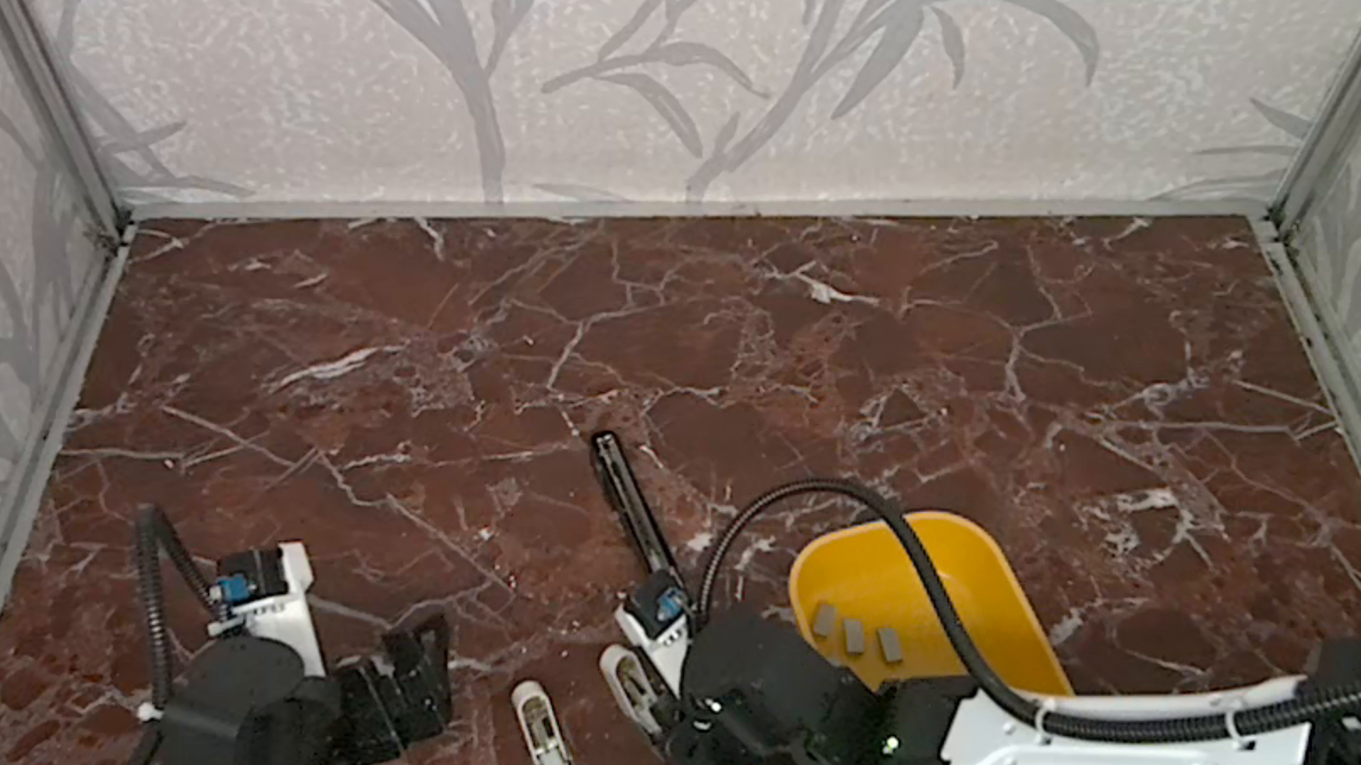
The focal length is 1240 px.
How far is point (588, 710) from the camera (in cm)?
91.5
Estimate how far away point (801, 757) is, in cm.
65.6
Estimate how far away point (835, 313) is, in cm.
116.0
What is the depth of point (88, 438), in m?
1.07
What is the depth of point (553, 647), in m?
0.95
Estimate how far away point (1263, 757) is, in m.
0.49
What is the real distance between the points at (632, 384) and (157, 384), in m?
0.42
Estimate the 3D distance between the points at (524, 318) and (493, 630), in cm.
31.2
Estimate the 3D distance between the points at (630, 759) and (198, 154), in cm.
72.4
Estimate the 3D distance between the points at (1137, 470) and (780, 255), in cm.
37.6
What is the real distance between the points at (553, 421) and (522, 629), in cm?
19.7
